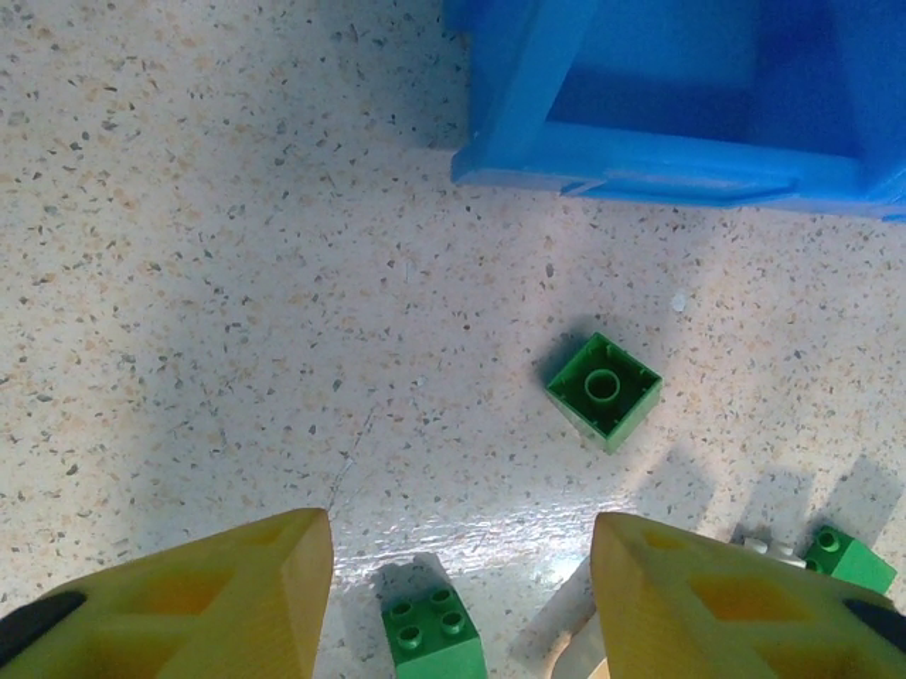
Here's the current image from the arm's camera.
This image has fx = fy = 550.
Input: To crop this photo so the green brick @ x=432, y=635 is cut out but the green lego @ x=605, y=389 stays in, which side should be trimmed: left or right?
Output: Left
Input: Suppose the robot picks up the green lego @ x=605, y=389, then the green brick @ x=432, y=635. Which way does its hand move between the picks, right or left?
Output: Left
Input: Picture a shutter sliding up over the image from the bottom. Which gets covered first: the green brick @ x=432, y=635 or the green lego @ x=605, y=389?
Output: The green brick
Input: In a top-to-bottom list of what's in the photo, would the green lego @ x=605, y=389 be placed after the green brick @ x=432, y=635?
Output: No
